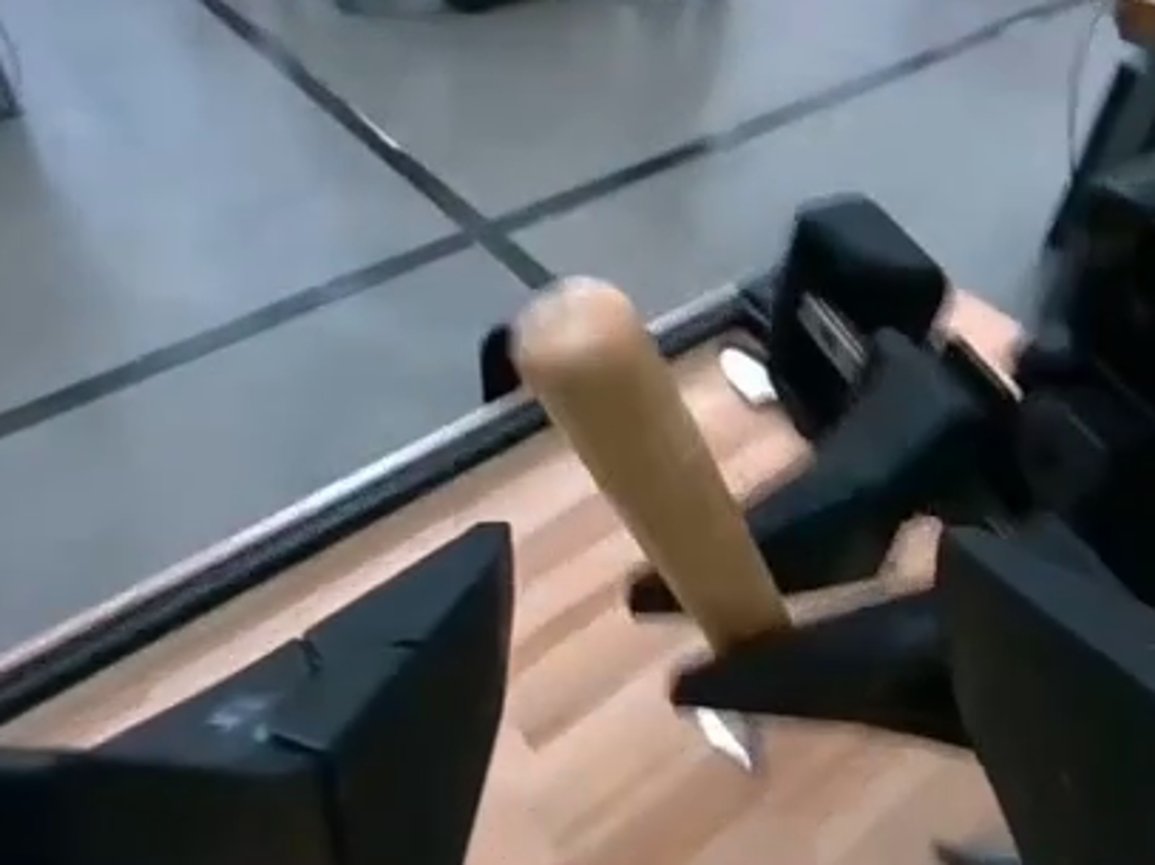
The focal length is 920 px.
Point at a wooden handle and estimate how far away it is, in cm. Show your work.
Location: (696, 545)
Edge pixels: (605, 493), (700, 437)
Apparent span = sqrt((700 - 605)^2 + (493 - 437)^2) = 110 px
Physical span: about 1.6 cm
Distance from the camera = focal length * physical span / apparent span = 920 * 1.6 / 110 = 13.4 cm
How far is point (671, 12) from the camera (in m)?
3.387
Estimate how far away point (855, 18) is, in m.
3.467
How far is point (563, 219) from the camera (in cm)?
239.8
